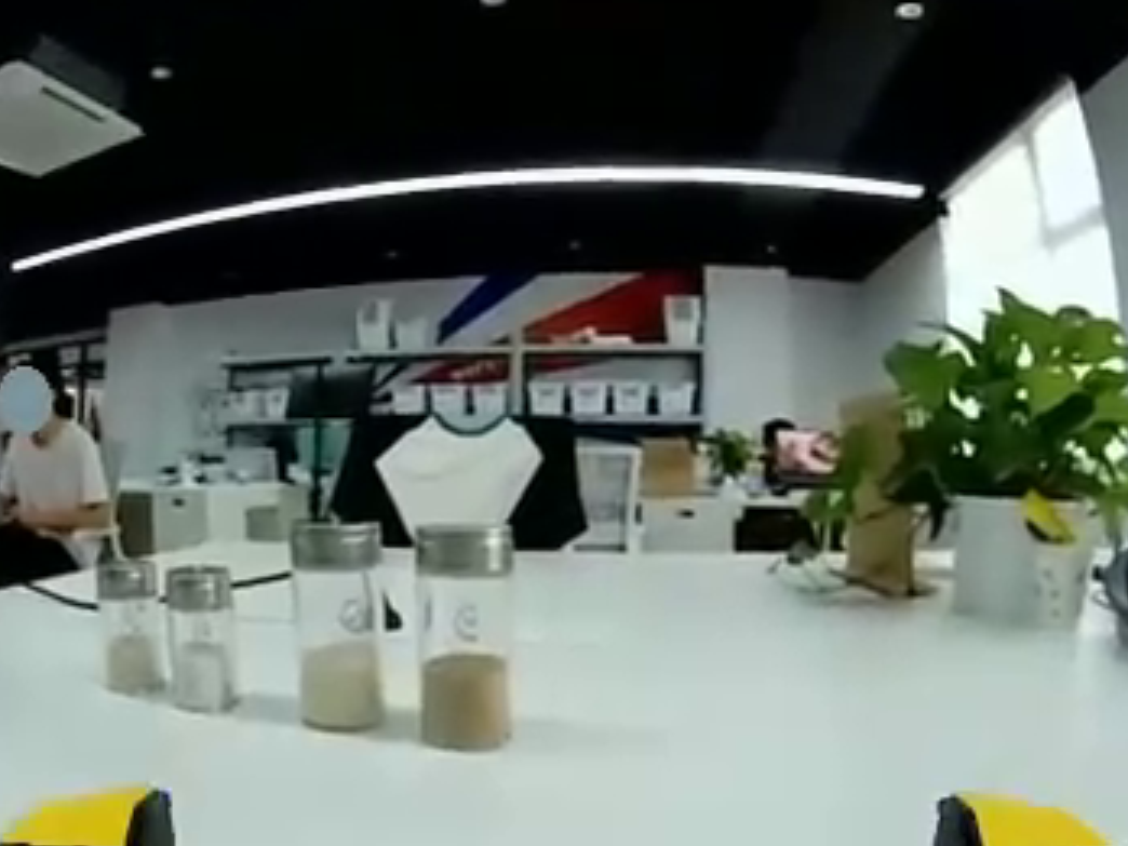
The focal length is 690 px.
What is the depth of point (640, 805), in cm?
29.3
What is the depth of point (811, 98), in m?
2.78
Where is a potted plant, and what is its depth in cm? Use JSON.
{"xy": [1025, 416], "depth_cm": 56.8}
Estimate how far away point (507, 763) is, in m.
0.34
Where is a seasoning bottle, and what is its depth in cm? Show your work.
Pixel: (465, 562)
Opposite edges: (423, 638), (510, 638)
Size in pixels = 510 − 423 = 87 px
Real size ≈ 4.7 cm
Distance from the camera = focal length × real size / size in pixels = 690 × 4.7 / 87 = 37.3 cm
